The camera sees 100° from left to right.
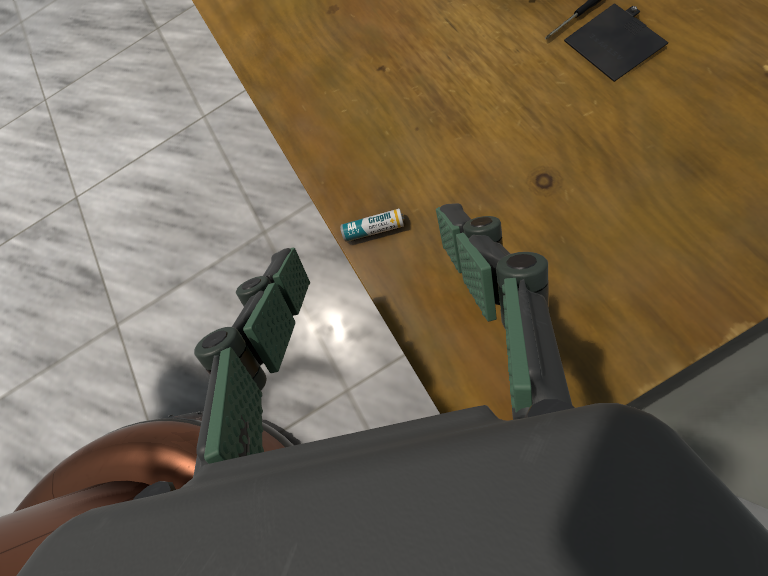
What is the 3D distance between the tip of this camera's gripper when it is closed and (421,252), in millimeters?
94

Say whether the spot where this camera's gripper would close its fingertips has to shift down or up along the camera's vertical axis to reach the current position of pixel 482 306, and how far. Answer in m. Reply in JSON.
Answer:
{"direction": "down", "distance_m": 0.021}

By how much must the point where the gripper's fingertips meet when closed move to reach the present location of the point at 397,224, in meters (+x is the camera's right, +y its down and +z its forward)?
(0.018, -0.035, 0.083)

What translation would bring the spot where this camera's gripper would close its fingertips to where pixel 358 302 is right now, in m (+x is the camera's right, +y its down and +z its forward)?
(-0.045, 0.044, 0.502)

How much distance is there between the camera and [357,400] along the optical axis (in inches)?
24.60

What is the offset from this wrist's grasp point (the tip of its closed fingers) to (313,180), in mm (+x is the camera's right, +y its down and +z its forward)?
(-55, -80, 117)

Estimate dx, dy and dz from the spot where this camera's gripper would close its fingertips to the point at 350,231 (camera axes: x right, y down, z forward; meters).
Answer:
(-0.019, -0.030, 0.084)

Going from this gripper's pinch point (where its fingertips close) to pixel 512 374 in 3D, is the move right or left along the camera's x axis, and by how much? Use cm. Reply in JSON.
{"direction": "right", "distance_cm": 3.6}

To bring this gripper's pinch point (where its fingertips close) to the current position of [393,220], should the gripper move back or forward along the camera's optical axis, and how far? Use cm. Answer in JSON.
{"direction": "forward", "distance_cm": 8.1}

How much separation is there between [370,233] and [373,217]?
0.013m

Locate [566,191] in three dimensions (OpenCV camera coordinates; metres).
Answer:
(0.139, -0.073, 0.248)

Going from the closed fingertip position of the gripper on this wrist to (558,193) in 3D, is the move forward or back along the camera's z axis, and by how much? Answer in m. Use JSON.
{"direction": "forward", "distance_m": 0.079}

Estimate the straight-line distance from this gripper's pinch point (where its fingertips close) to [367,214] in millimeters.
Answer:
111

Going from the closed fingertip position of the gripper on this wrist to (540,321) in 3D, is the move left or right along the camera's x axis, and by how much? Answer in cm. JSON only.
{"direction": "right", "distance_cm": 5.1}

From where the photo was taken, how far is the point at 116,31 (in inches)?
39.53

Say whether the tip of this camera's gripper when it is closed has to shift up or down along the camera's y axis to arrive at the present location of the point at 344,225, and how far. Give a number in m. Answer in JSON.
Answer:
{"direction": "up", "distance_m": 0.035}

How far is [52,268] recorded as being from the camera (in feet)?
2.693

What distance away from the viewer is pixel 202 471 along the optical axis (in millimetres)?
57

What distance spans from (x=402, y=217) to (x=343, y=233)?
0.156 ft

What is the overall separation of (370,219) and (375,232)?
0.011m
